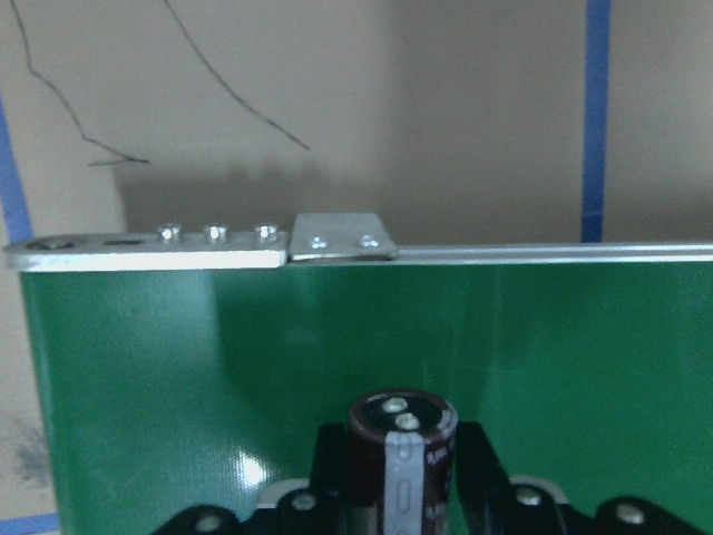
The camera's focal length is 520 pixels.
> Guess how far the capacitor at (392, 428) is from the lens.
13.4 cm
> how much to move the arm left or right and up or down so it lines up with the capacitor at (392, 428)
0.4 cm to the left; 1.9 cm up
